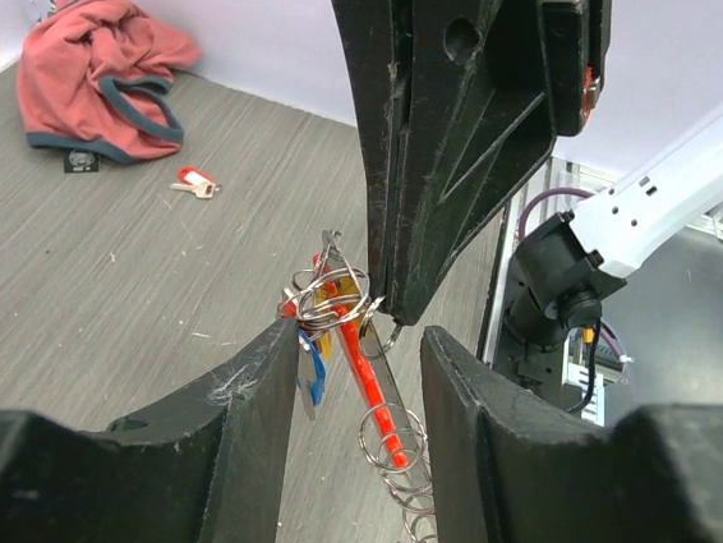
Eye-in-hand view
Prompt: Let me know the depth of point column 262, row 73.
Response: 0.762 m.

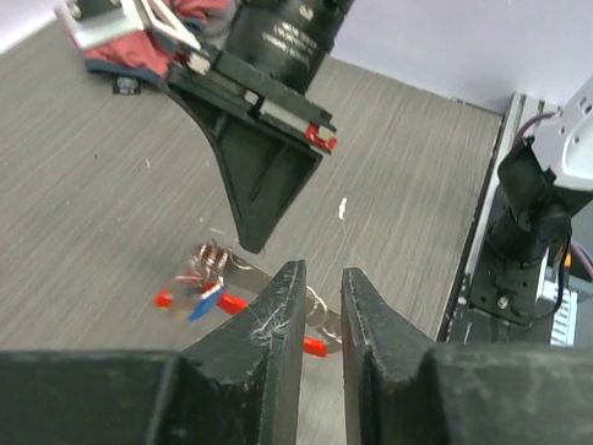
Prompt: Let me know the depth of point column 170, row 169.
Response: 0.600 m.

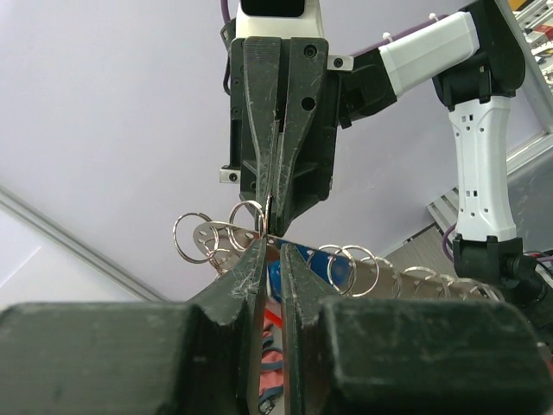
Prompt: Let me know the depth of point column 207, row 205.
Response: 0.809 m.

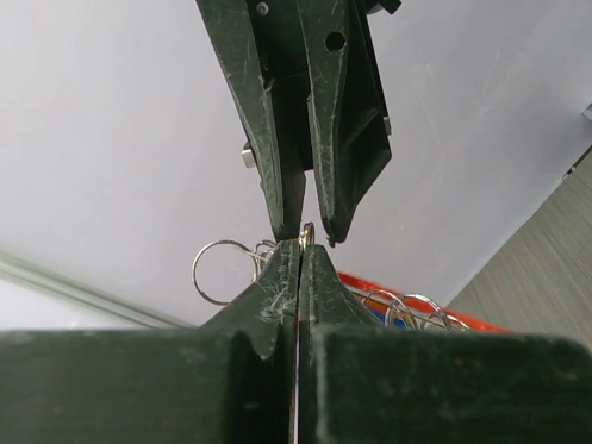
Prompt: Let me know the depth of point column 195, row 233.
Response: 0.831 m.

